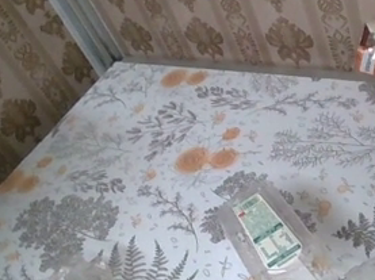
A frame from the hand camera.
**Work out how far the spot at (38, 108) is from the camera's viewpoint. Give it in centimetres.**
Approximately 84.6 centimetres

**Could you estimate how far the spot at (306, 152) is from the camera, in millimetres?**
Approximately 545 millimetres

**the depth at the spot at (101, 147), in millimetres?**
Approximately 705 millimetres

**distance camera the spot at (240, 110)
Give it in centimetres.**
Approximately 63.8 centimetres

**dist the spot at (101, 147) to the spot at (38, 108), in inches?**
Approximately 7.6 inches

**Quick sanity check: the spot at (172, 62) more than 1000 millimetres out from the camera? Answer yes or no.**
No

